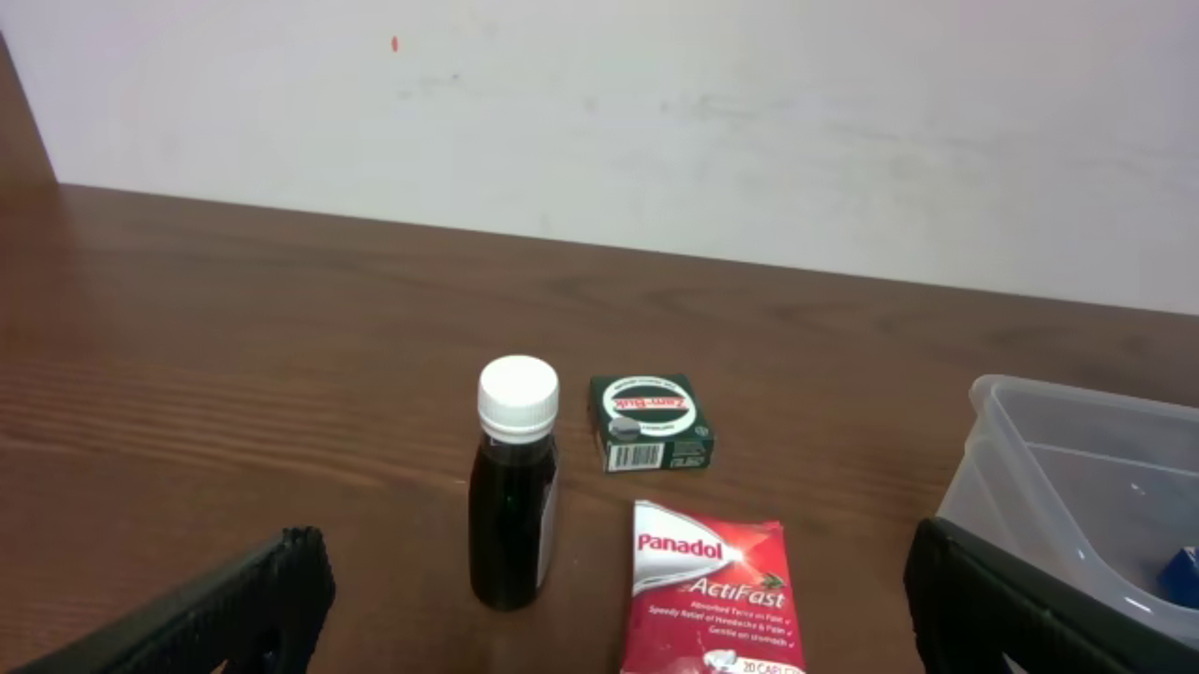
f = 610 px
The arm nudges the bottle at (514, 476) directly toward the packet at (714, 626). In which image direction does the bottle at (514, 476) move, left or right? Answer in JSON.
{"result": "right"}
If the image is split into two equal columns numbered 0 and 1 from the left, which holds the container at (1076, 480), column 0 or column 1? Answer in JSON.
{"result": "column 1"}
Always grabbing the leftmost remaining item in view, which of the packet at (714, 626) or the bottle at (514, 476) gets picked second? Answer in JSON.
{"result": "the packet"}
